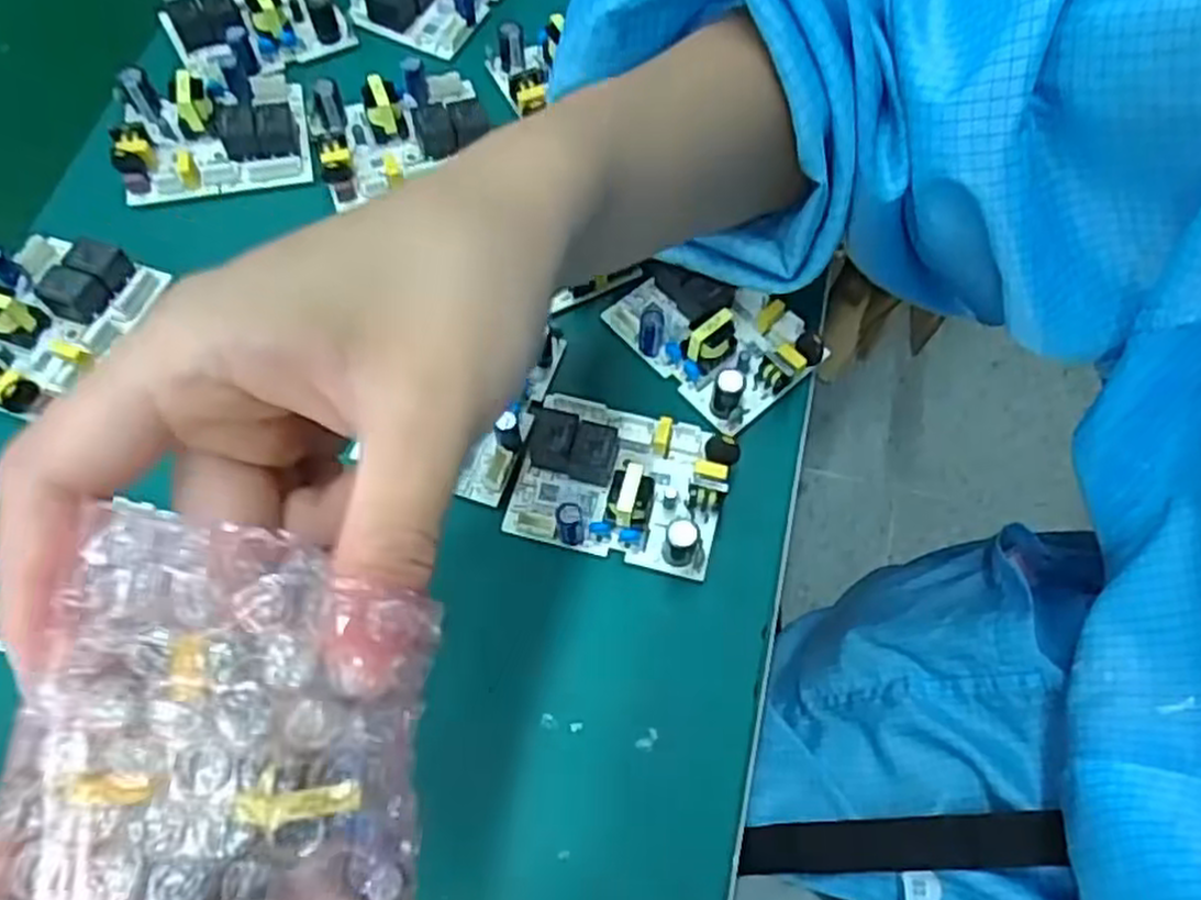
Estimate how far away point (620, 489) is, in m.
0.322
